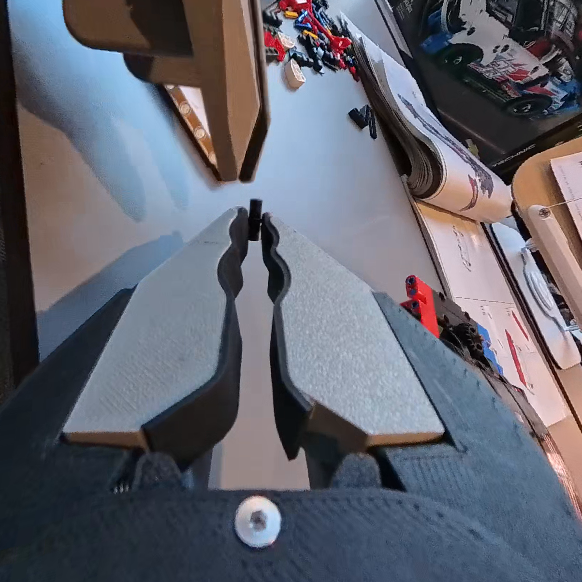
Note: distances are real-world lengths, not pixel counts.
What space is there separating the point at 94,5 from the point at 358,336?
12.7 cm

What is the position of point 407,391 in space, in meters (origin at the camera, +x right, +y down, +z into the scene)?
(0.021, 0.018, 0.076)

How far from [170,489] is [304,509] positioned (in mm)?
18

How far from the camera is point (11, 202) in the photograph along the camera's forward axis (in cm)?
13.7

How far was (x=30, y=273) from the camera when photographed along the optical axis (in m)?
0.13

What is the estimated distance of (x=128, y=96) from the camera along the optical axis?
0.612 feet

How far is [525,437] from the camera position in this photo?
71 millimetres

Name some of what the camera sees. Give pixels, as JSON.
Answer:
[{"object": "tiny black pin", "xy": [254, 217]}]

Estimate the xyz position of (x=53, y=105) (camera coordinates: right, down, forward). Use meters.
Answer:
(-0.104, -0.082, 0.154)

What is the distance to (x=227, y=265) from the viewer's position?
106mm

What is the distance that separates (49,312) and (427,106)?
2.159ft

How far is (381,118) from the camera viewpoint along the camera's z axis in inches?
17.59

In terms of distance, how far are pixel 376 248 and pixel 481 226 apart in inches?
13.11

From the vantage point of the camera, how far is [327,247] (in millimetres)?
271

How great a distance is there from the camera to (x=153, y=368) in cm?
7.5
